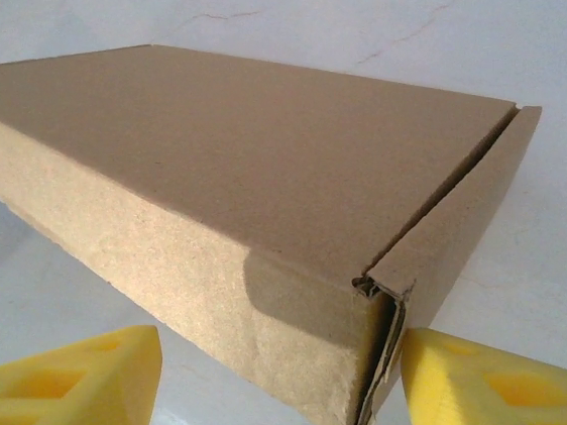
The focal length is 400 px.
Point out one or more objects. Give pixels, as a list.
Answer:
- box [227, 153]

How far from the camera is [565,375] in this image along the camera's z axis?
7.0 cm

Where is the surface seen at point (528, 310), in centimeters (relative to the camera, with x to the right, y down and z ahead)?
(12.3, 4.9, 20.2)

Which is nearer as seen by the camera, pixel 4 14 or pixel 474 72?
pixel 474 72

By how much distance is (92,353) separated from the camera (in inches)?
2.97

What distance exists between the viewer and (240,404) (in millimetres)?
234

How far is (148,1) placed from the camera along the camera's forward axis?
0.409m

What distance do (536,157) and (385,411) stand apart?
16.3 centimetres

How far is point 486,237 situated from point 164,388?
21.5 cm

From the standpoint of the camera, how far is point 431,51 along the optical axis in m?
0.271

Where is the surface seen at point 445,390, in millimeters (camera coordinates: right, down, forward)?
(29, 32, 72)

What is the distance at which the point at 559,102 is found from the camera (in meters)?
0.231

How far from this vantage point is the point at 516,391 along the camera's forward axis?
0.072m

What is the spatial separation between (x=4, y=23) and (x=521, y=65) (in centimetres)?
59.5

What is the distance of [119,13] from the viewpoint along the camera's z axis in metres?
0.419

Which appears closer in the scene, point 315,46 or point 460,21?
point 460,21

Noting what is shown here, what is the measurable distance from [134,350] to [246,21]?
1.087ft

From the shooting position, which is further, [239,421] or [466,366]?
[239,421]
